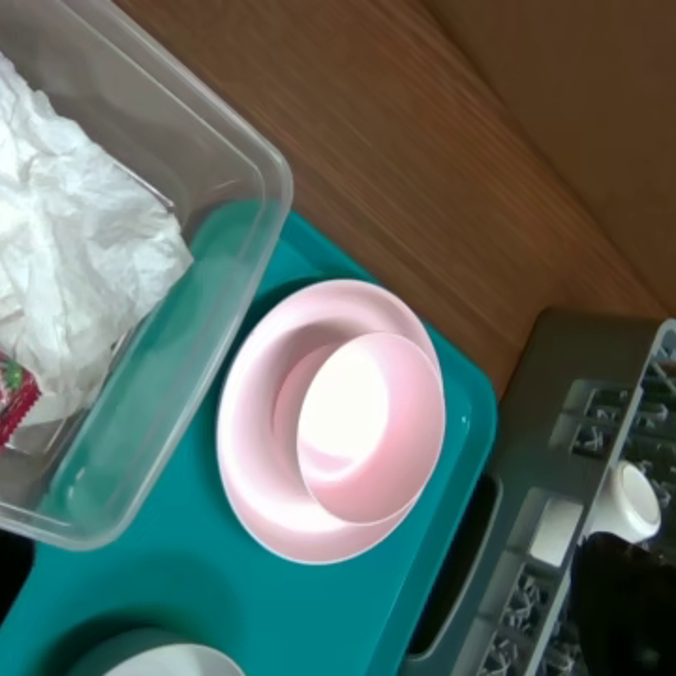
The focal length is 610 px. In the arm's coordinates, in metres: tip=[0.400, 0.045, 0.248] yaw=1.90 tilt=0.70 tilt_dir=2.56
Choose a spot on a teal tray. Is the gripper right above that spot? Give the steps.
Teal tray: pixel (183, 579)
Spot straight below the gripper: (18, 390)
Offset right in the picture ≈ 0.099 m
Offset up in the picture ≈ -0.126 m
Picture right, in the arm's axes = (cos(yaw), sin(yaw)) = (cos(1.90), sin(1.90)) = (-0.323, 0.946)
Picture up, in the arm's axes = (-sin(yaw), cos(yaw)) = (-0.946, -0.323)
Move = offset right · picture right + offset up · picture up = 0.099 · (-0.323, 0.946) + (-0.126) · (-0.946, -0.323) = (0.087, 0.134) m
Target = tip + move = (0.400, 0.045) + (0.087, 0.134) = (0.487, 0.179) m
Length of the move = √(0.087² + 0.134²) = 0.160 m
Lined up (within 0.02 m)? 0.160 ≥ 0.02, so no
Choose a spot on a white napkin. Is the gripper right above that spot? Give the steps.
White napkin: pixel (15, 222)
Spot straight below the gripper: (18, 390)
Offset right in the picture ≈ 0.001 m
Offset up in the picture ≈ 0.076 m
Picture right, in the arm's axes = (cos(yaw), sin(yaw)) = (cos(1.90), sin(1.90)) = (-0.323, 0.946)
Picture up, in the arm's axes = (-sin(yaw), cos(yaw)) = (-0.946, -0.323)
Move = offset right · picture right + offset up · picture up = 0.001 · (-0.323, 0.946) + 0.076 · (-0.946, -0.323) = (-0.072, -0.024) m
Target = tip + move = (0.400, 0.045) + (-0.072, -0.024) = (0.328, 0.021) m
Length of the move = √((-0.072)² + (-0.024)²) = 0.076 m
Lined up (within 0.02 m)? 0.076 ≥ 0.02, so no
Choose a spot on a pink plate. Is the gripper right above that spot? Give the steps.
Pink plate: pixel (346, 308)
Spot straight below the gripper: (18, 390)
Offset right in the picture ≈ 0.210 m
Offset up in the picture ≈ 0.038 m
Picture right, in the arm's axes = (cos(yaw), sin(yaw)) = (cos(1.90), sin(1.90)) = (-0.323, 0.946)
Picture up, in the arm's axes = (-sin(yaw), cos(yaw)) = (-0.946, -0.323)
Move = offset right · picture right + offset up · picture up = 0.210 · (-0.323, 0.946) + 0.038 · (-0.946, -0.323) = (-0.104, 0.186) m
Target = tip + move = (0.400, 0.045) + (-0.104, 0.186) = (0.296, 0.231) m
Length of the move = √((-0.104)² + 0.186²) = 0.213 m
Lined up (within 0.02 m)? 0.213 ≥ 0.02, so no
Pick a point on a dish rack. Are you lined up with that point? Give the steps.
Dish rack: pixel (616, 397)
Spot straight below the gripper: (18, 390)
Offset right in the picture ≈ 0.407 m
Offset up in the picture ≈ -0.026 m
Picture right, in the arm's axes = (cos(yaw), sin(yaw)) = (cos(1.90), sin(1.90)) = (-0.323, 0.946)
Picture up, in the arm's axes = (-sin(yaw), cos(yaw)) = (-0.946, -0.323)
Move = offset right · picture right + offset up · picture up = 0.407 · (-0.323, 0.946) + (-0.026) · (-0.946, -0.323) = (-0.107, 0.393) m
Target = tip + move = (0.400, 0.045) + (-0.107, 0.393) = (0.293, 0.438) m
Length of the move = √((-0.107)² + 0.393²) = 0.407 m
Lined up (within 0.02 m)? 0.407 ≥ 0.02, so no
